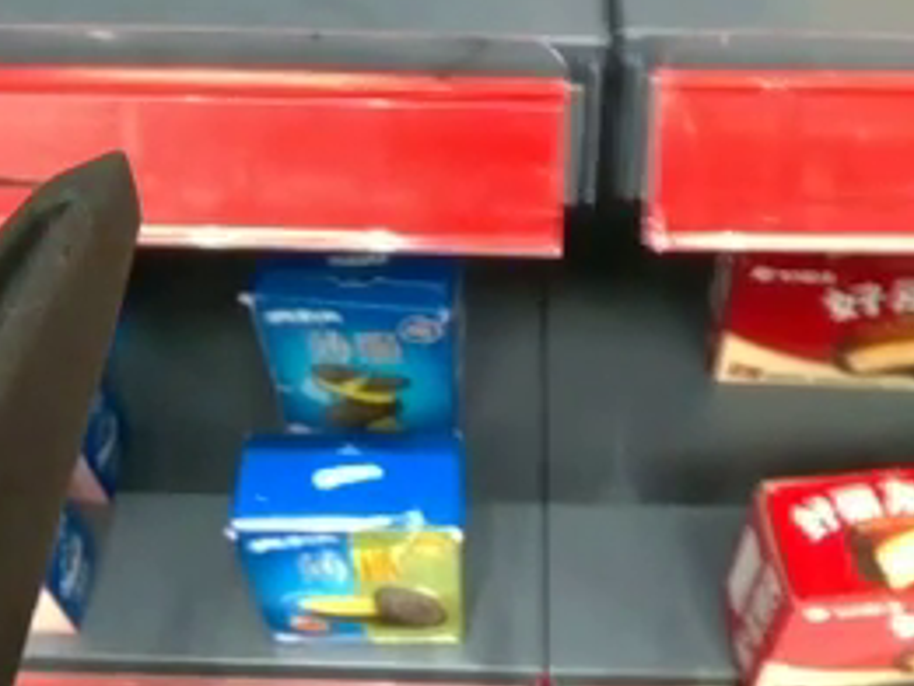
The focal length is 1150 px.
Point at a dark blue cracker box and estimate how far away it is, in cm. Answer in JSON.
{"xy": [355, 316], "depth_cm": 54.5}
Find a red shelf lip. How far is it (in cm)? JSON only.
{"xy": [852, 162], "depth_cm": 24.0}
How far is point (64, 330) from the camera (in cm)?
10.0
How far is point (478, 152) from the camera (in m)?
0.243
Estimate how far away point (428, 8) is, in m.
0.246
